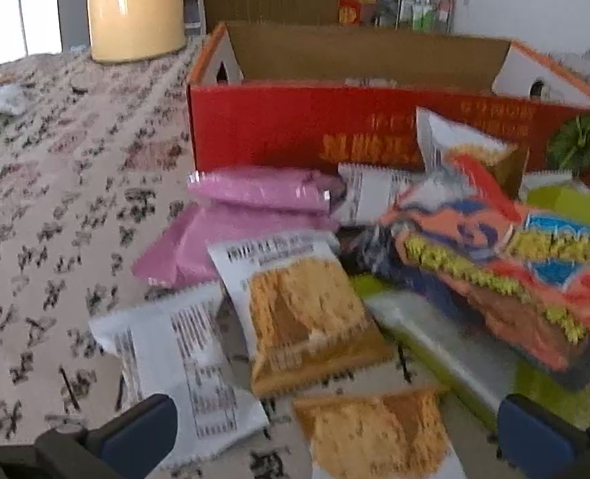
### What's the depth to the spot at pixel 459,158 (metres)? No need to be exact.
0.26

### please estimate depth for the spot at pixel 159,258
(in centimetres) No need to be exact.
24

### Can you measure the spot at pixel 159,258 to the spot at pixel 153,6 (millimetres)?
504

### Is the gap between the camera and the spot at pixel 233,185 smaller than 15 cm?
Nope.

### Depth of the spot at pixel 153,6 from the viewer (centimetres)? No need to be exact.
61

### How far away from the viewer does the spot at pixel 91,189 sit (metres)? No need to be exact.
0.34

